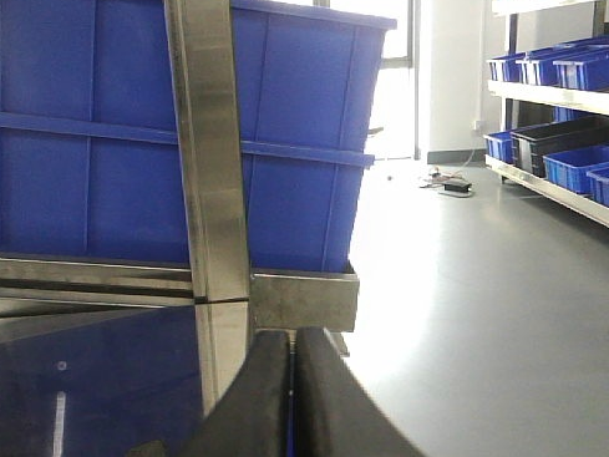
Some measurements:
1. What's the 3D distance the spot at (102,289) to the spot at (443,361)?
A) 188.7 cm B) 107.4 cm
A
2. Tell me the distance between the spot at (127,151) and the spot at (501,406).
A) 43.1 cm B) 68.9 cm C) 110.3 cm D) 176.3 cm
D
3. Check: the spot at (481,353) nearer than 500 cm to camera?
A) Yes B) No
A
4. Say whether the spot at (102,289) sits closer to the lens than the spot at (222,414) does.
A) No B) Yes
A
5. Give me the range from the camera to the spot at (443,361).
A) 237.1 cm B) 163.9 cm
A
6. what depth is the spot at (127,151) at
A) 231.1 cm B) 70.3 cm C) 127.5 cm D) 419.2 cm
B
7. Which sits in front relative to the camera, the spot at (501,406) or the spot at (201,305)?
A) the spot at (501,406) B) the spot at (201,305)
B
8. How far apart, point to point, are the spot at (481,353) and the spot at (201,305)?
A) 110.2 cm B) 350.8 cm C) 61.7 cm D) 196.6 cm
D
